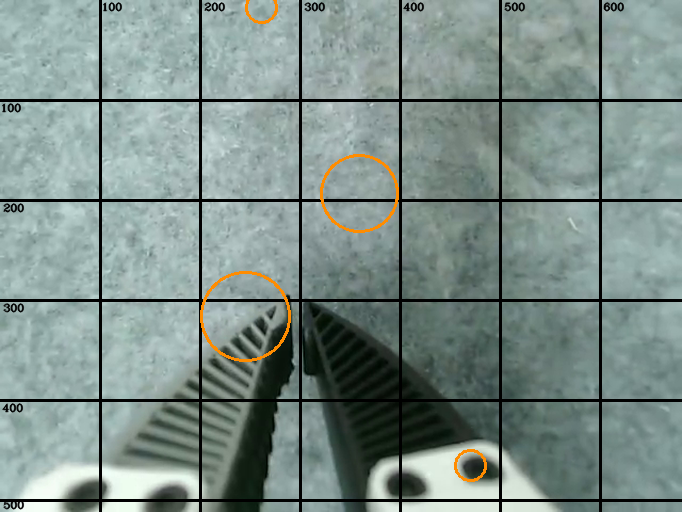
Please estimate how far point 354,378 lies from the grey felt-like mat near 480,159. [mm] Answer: 94 millimeters
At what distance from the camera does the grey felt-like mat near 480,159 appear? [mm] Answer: 160 millimeters
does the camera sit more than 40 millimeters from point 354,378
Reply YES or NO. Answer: YES
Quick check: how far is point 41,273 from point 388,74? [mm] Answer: 143 millimeters
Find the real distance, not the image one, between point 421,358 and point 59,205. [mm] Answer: 140 millimeters
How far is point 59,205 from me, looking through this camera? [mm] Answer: 177 millimeters
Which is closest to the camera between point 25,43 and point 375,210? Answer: Point 375,210
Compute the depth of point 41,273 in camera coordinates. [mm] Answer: 173 millimeters
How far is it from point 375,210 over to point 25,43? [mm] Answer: 160 millimeters
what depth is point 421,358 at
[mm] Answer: 150 millimeters
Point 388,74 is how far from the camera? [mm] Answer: 170 millimeters
